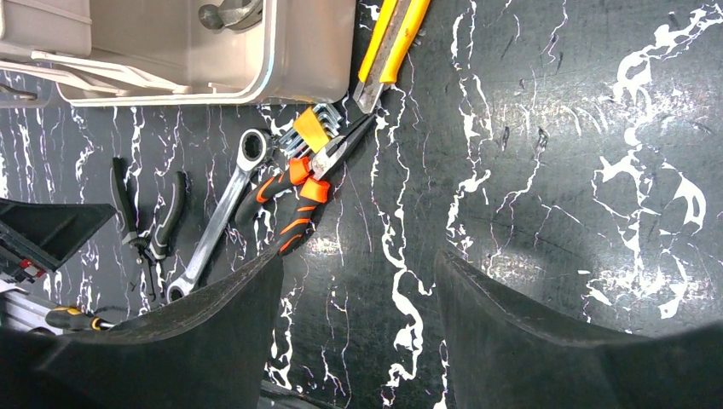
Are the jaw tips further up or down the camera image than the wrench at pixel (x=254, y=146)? down
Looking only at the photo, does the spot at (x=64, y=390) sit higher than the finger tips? no
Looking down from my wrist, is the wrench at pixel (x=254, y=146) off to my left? yes
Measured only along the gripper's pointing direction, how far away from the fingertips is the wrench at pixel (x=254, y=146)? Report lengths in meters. 0.181
